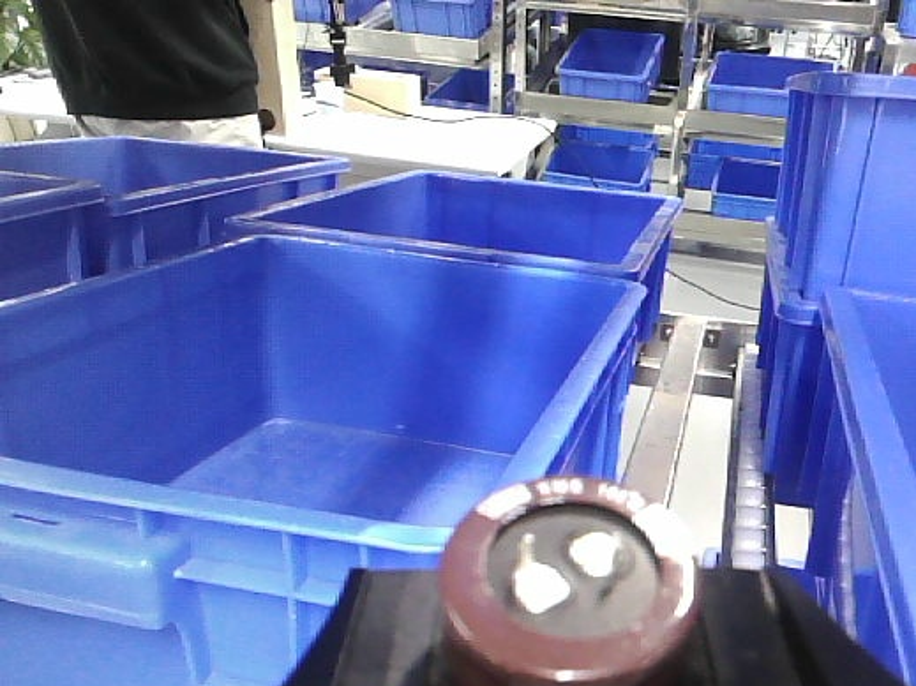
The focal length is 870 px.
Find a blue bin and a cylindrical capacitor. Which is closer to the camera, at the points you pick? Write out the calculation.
Blue bin: at (253, 418), depth ≈ 71.1 cm
Cylindrical capacitor: at (567, 577), depth ≈ 9.6 cm
Depths: 9.6 < 71.1
Closer: cylindrical capacitor
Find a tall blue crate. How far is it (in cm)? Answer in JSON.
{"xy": [512, 221], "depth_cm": 111.3}
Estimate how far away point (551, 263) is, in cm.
67.0
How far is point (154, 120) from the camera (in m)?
1.54
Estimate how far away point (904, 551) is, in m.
0.29
